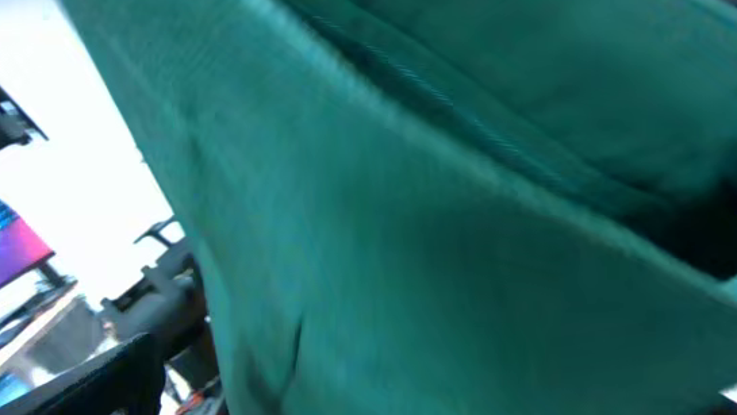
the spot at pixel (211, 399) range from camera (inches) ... 18.7
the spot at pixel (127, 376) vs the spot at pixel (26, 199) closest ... spot at pixel (127, 376)
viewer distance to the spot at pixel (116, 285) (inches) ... 17.2
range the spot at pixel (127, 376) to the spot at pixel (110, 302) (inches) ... 15.7
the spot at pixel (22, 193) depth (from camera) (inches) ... 18.4
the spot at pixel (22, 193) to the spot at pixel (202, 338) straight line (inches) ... 9.5
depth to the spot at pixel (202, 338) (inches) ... 19.1
